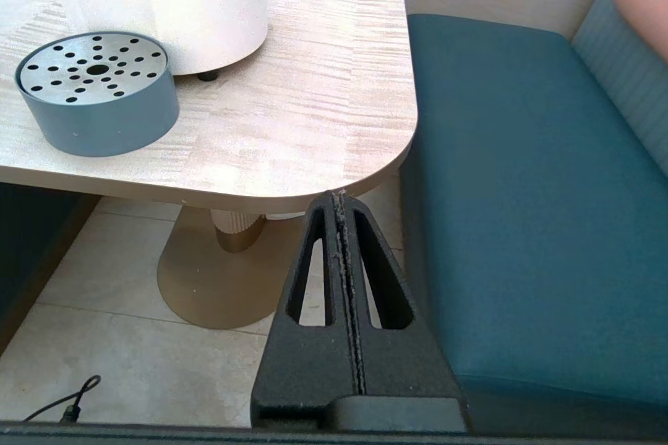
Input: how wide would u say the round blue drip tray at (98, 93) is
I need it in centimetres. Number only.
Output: 11.1
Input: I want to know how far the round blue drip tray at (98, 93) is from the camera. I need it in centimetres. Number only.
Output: 30.2
